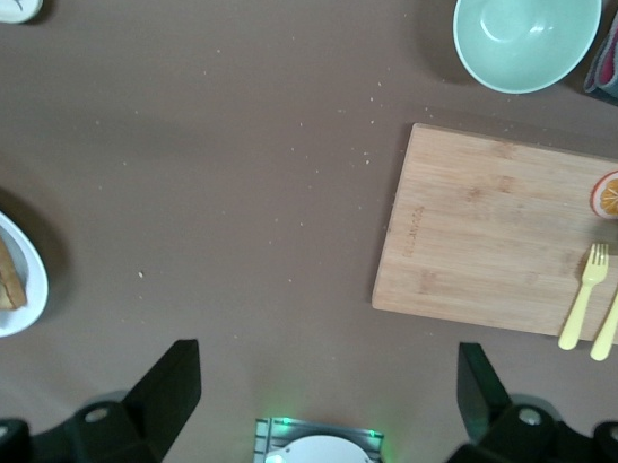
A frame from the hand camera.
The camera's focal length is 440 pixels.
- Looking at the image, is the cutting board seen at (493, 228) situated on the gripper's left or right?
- Right
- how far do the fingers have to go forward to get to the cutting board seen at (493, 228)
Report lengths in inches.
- 12.8 in
